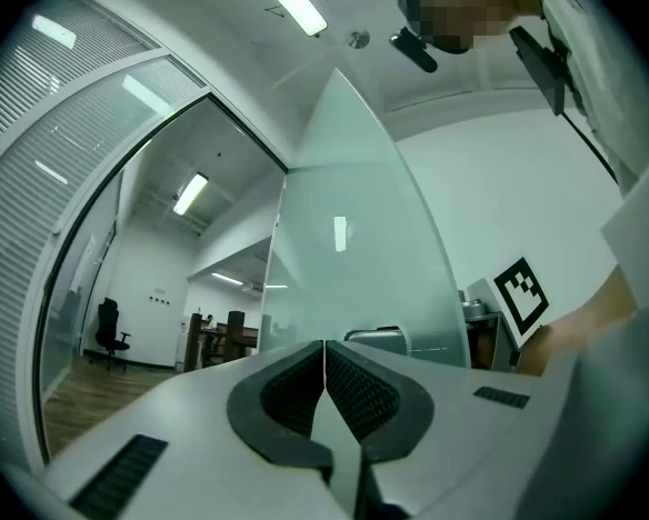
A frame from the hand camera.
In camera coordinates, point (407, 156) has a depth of 116.7 cm.
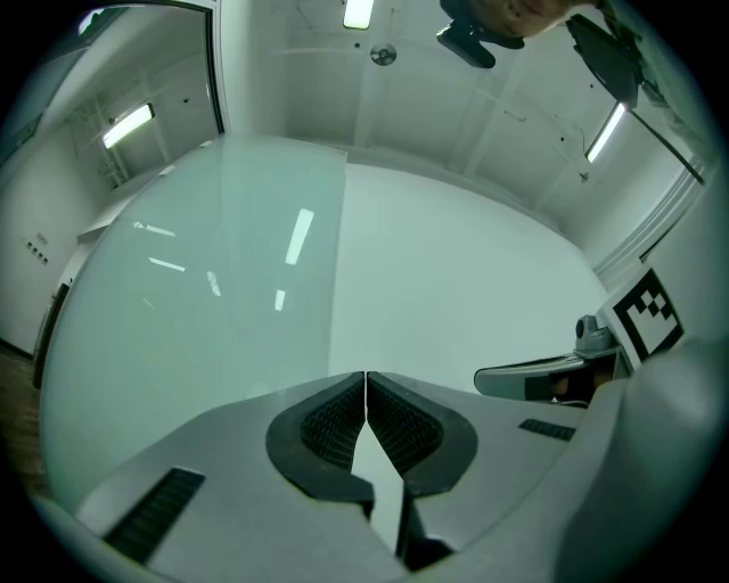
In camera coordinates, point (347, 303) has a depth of 59.8 cm.
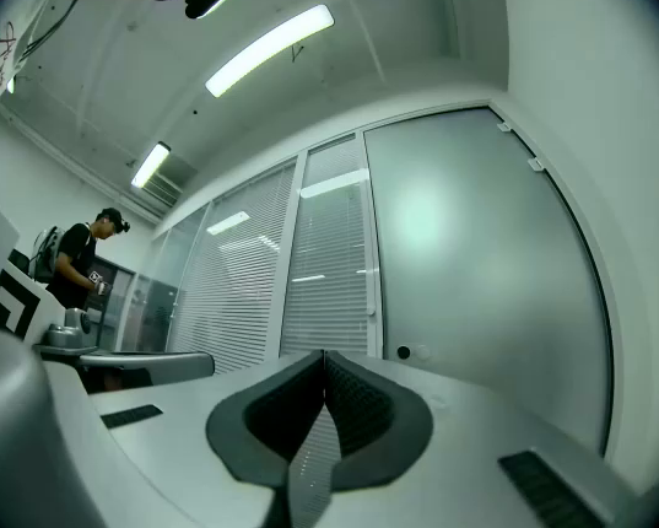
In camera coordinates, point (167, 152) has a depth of 154.6 cm.
